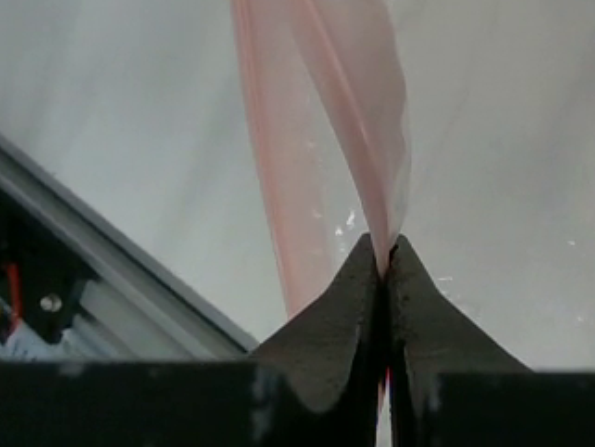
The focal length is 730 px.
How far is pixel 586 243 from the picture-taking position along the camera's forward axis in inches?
14.22

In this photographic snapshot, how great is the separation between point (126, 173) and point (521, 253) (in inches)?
11.32

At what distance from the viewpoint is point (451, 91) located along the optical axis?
392mm

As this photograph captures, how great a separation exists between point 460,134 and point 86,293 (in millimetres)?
310

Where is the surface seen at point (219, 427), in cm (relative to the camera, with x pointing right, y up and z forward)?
(-0.4, -1.0, 3.9)

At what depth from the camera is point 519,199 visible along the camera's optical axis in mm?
378

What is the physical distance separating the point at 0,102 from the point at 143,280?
189 mm

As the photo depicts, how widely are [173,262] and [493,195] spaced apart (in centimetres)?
23.5

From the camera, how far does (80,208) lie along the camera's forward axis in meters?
0.555

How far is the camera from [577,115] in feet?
1.168

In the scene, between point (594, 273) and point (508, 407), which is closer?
point (508, 407)

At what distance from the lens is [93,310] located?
0.556 meters

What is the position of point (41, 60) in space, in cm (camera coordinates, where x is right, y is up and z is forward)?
(-18.9, 12.4, 55.4)

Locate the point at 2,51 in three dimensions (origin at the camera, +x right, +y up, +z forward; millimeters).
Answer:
(-225, 135, 576)

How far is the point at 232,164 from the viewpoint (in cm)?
47.8

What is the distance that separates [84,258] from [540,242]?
0.327 m

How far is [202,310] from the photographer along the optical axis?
1.660 ft

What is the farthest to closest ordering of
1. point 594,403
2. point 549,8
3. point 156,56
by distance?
1. point 156,56
2. point 549,8
3. point 594,403

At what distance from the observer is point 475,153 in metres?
0.389

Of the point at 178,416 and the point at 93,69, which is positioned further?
the point at 93,69

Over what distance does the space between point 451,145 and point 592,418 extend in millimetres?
371

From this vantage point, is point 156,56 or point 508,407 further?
point 156,56

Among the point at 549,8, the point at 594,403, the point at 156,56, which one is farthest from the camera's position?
the point at 156,56
